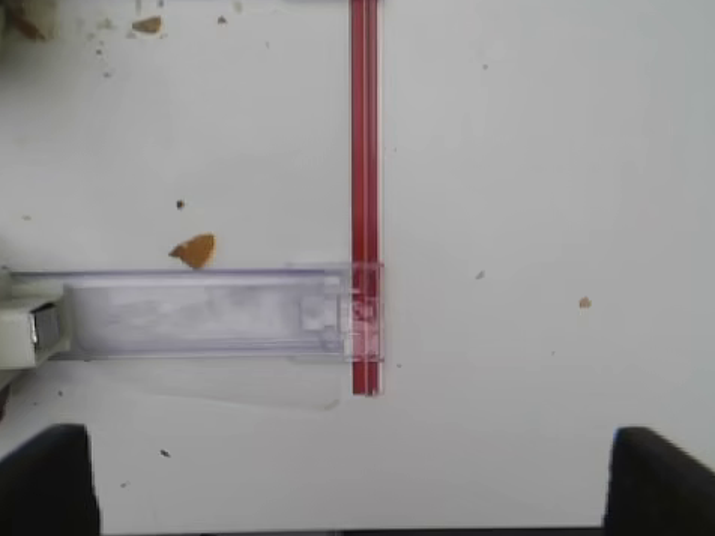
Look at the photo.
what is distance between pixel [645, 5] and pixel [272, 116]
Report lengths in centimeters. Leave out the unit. 14.2
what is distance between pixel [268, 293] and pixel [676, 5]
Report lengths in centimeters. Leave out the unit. 18.4
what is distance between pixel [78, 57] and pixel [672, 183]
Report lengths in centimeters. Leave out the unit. 22.5
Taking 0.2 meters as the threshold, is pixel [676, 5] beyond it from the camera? Yes
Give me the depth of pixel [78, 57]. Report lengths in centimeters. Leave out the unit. 26.7
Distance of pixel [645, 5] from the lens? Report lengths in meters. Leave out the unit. 0.272
